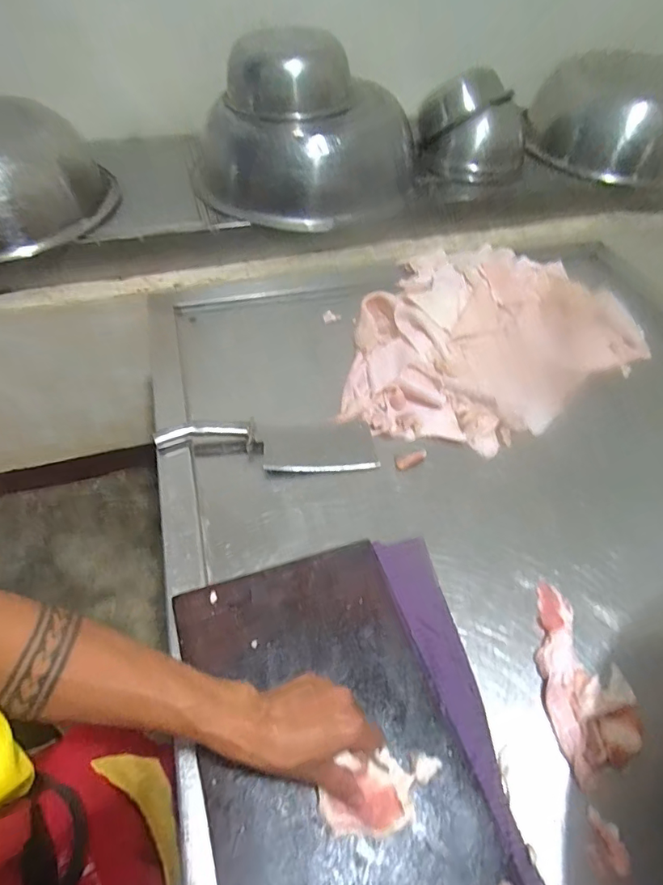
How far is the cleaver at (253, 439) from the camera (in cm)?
74.3
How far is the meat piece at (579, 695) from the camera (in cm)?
54.7
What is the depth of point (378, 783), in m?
0.431
